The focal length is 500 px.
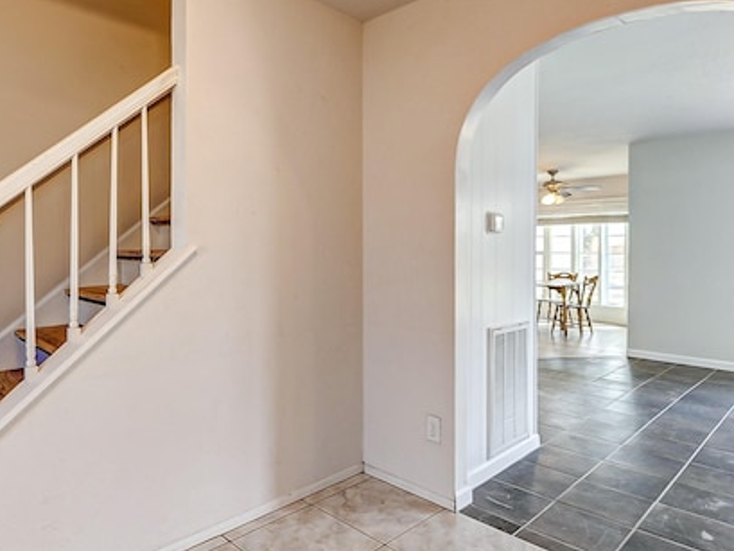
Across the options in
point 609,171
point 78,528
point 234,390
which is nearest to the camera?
point 78,528

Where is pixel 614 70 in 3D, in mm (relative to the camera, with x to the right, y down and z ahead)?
(1640, -1376, 3403)

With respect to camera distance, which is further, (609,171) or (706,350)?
(609,171)

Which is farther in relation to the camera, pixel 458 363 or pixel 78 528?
pixel 458 363

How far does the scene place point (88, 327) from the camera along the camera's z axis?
1.68m

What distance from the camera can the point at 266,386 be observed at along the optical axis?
221 cm

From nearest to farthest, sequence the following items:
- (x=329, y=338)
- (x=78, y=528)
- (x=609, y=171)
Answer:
(x=78, y=528) → (x=329, y=338) → (x=609, y=171)

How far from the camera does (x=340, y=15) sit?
8.05ft

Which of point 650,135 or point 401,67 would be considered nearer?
point 401,67

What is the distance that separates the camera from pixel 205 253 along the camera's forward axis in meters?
1.96

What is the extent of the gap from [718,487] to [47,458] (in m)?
3.01

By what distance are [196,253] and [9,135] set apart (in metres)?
1.21

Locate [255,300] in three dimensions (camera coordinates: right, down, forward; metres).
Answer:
(-0.50, 0.11, 2.15)

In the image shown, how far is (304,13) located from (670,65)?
2484 mm

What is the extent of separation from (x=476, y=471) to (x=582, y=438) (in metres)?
1.09

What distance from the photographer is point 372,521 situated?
7.21 feet

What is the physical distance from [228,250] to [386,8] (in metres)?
1.44

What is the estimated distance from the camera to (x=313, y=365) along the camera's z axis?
2396 millimetres

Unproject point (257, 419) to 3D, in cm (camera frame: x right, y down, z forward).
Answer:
(-49, 63, 217)

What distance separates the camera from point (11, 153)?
7.31ft

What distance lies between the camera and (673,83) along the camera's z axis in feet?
12.1

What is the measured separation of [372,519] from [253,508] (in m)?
0.52

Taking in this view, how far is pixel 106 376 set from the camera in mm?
1682
